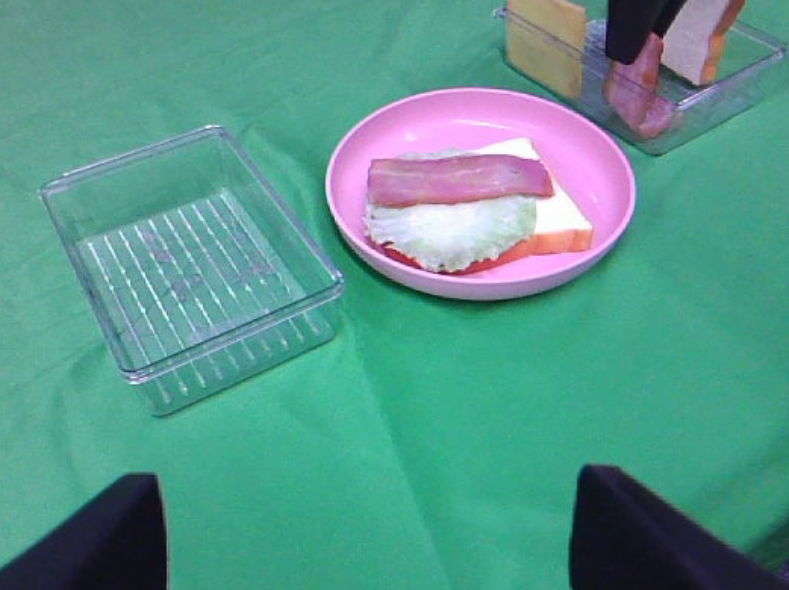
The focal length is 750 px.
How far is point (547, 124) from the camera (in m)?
0.565
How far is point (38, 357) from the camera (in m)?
0.462
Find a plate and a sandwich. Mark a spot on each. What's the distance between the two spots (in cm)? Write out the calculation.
Plate: pixel (585, 161), depth ≈ 54.4 cm
Sandwich: pixel (461, 214), depth ≈ 49.7 cm
Difference in the image plane ≈ 10.6 cm
Depth difference = 54.4 - 49.7 = 4.7 cm
Distance = sqrt(difference in the image plane^2 + depth difference^2) = sqrt(10.6^2 + 4.7^2) = 11.6 cm
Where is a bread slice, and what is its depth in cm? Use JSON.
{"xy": [698, 55], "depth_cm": 61.0}
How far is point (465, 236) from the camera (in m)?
0.483
